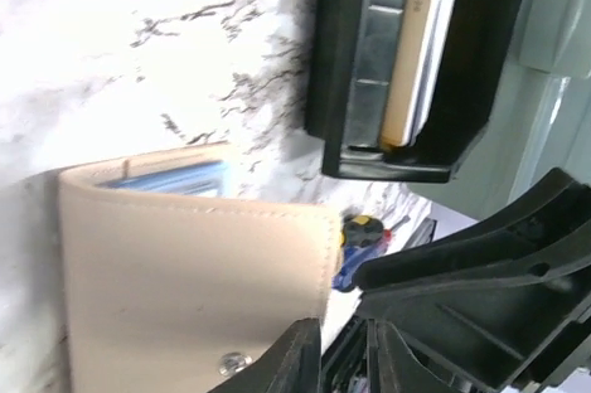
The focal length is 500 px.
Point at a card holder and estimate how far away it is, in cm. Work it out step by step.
Pixel: (180, 282)
Endpoints: (65, 295), (332, 275)
Size in the image = √((332 - 65)² + (295 - 275)²) = 268 px
Actual size ≈ 7.4 cm
Depth = focal length × actual size / size in the image = 500 × 7.4 / 268 = 13.8 cm
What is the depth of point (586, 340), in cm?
22.6
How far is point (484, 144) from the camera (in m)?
0.433
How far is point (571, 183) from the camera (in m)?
0.243
